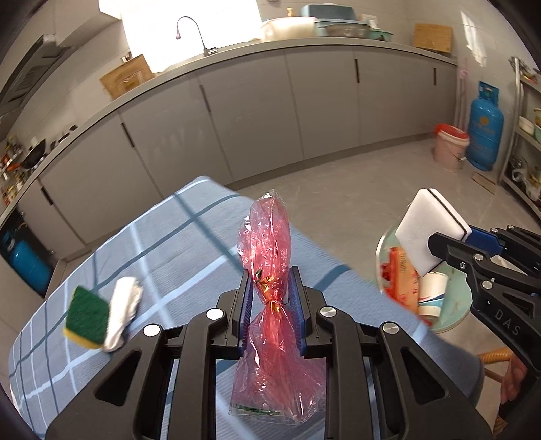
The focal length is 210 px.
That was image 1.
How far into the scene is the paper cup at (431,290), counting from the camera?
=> approx. 29.5 centimetres
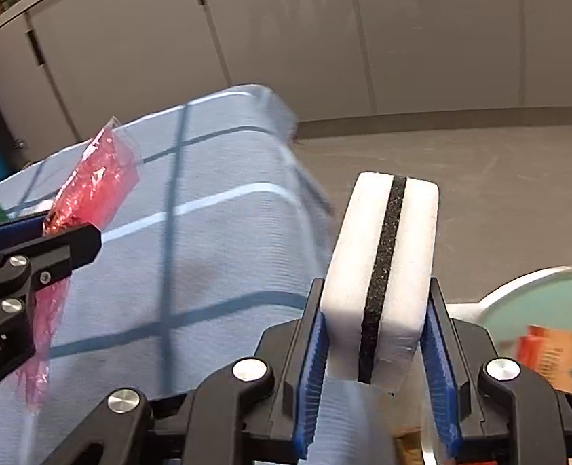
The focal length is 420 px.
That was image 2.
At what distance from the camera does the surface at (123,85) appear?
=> approx. 134.1 centimetres
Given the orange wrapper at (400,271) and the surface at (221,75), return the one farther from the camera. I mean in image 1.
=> the surface at (221,75)
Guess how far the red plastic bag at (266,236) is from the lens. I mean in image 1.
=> approx. 12.5 centimetres
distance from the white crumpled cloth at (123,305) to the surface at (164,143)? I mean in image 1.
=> approx. 93.4 centimetres
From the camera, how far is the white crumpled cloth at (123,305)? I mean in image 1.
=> approx. 19.4 centimetres
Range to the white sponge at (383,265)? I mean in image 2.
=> approx. 10.8 centimetres
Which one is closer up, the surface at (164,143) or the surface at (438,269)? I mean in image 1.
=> the surface at (438,269)
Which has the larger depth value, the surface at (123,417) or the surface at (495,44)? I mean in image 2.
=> the surface at (495,44)
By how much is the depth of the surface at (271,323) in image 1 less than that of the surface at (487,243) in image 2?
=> 70.5 centimetres
